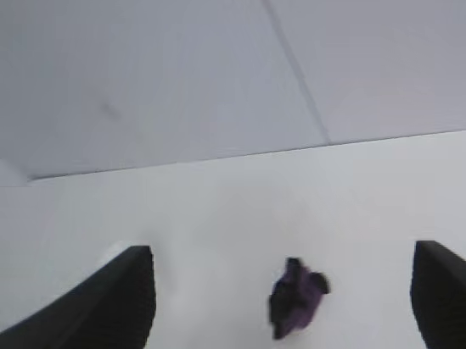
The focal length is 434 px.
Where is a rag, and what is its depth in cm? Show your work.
Pixel: (295, 298)
Edge pixels: (272, 335), (311, 270)
Size in the image = sqrt((311 - 272)^2 + (335 - 270)^2) = 76 px
Actual size ≈ 10.6 cm
Depth = focal length * actual size / size in the image = 434 * 10.6 / 76 = 60.5 cm
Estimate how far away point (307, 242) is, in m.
0.70
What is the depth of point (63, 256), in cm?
84.7
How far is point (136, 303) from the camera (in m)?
0.11
